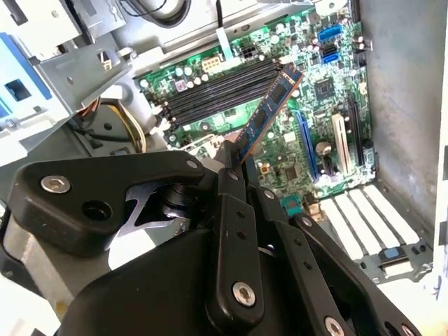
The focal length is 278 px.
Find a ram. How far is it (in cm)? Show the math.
Pixel: (270, 113)
Edges: (239, 152), (295, 68)
Apparent size = √((295 - 239)² + (152 - 68)²) = 101 px
Physical size ≈ 5.0 cm
Distance = focal length · physical size / apparent size = 278 · 5.0 / 101 = 13.8 cm
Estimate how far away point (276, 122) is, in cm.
34.0
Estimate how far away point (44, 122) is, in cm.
17.4
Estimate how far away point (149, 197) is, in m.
0.105
